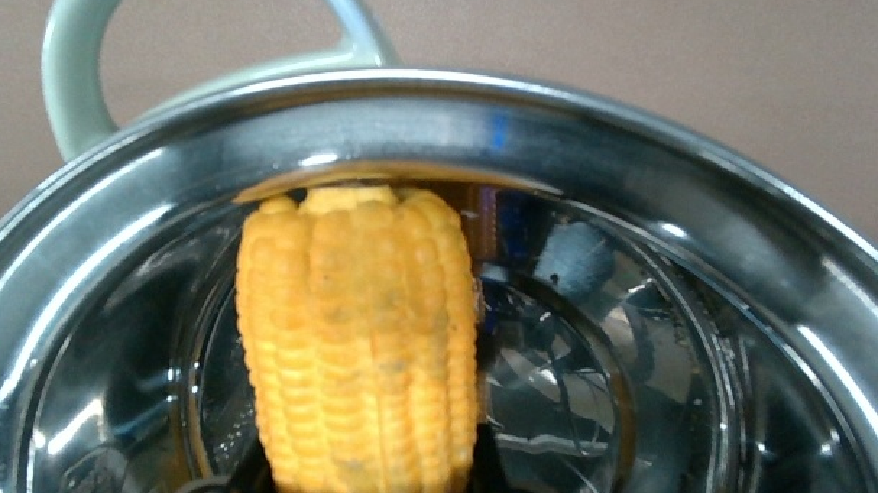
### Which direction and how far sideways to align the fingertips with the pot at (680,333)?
0.087 metres to the right

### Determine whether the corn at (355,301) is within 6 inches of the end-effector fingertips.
Yes

